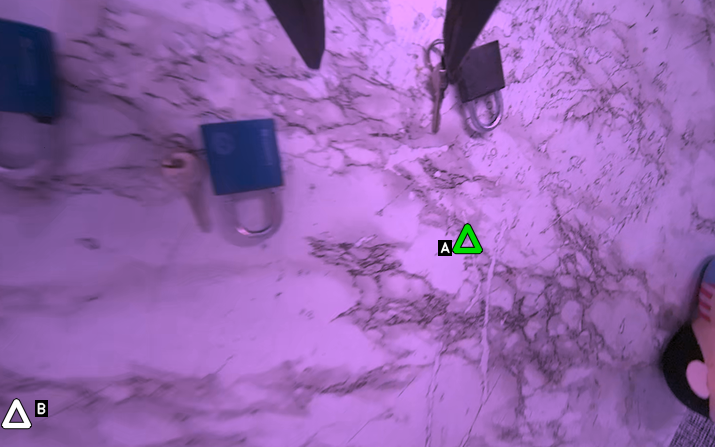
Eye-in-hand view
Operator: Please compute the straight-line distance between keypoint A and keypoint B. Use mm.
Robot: 286 mm.
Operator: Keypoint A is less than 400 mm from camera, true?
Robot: Yes.
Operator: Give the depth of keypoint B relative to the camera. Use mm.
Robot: 188 mm.
